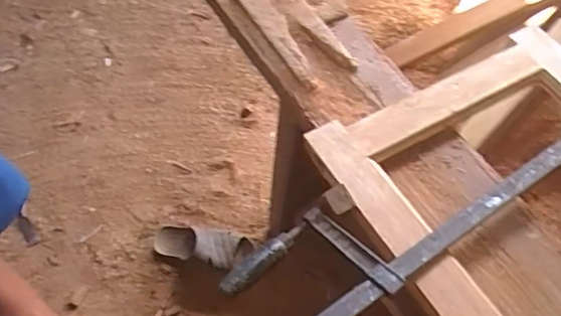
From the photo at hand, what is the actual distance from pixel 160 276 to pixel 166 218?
15.4 centimetres

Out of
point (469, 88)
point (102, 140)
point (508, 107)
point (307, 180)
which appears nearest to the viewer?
point (469, 88)

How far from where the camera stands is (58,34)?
175.6 cm

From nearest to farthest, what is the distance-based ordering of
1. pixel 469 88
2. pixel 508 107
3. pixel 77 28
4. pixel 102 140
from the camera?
pixel 469 88 → pixel 508 107 → pixel 102 140 → pixel 77 28

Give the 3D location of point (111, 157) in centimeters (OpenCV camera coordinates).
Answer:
(-47.3, -0.1, 157.8)

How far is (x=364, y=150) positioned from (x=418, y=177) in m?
0.097

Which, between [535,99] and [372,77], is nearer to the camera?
[372,77]

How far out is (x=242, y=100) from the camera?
5.559 feet

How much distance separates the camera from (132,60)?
5.657 ft

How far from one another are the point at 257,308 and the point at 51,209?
60.7 centimetres

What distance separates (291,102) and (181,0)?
41.95 inches

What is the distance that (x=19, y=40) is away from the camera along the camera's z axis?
1.740m

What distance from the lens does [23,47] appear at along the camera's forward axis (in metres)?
1.735

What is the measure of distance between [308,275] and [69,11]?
112.9 cm

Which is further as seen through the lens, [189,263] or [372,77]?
[189,263]

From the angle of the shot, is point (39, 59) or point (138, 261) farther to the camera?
point (39, 59)

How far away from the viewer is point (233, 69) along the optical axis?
1747 millimetres

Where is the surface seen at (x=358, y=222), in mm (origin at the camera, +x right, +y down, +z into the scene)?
(106, 88, 769)

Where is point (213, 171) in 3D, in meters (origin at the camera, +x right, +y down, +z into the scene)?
(-0.184, 0.037, 1.558)

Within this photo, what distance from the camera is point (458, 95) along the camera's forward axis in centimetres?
89.3

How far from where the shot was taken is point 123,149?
1590 mm

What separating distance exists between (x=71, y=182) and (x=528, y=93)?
119.4cm

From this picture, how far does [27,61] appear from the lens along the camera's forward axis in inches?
67.72
